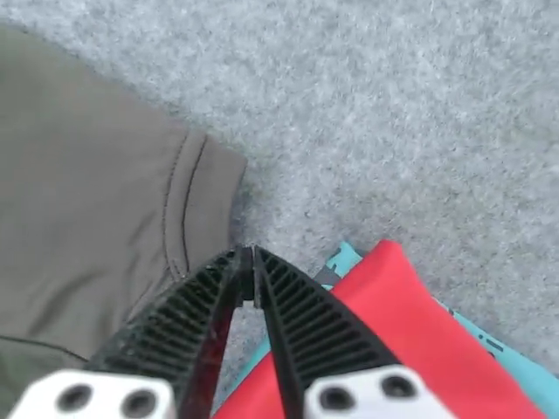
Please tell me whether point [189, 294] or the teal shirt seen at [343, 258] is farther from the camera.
The teal shirt seen at [343, 258]
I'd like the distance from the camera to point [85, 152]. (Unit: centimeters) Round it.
17 centimeters
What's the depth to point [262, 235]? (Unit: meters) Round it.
0.19 meters
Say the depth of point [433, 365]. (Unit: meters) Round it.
0.18 meters
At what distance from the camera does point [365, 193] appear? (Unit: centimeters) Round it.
20 centimeters
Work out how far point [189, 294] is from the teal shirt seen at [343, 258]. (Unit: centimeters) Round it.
10 centimeters
